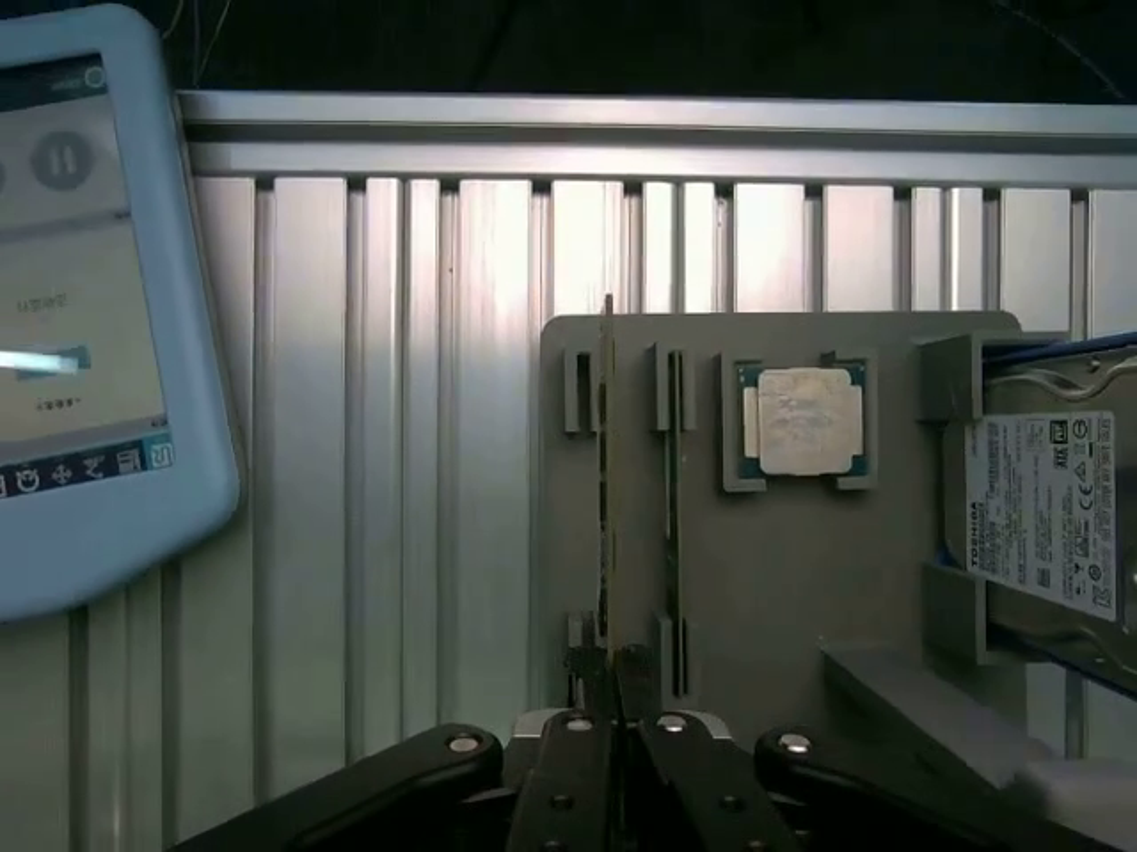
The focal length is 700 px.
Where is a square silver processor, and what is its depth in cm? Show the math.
Location: (803, 416)
Opposite edges: (743, 421), (862, 421)
Span in the image = 862 − 743 = 119 px
True span ≈ 4.9 cm
Depth = focal length × true span / span in the image = 700 × 4.9 / 119 = 28.8 cm
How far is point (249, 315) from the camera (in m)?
0.299
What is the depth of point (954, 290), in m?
0.306
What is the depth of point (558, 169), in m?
0.304
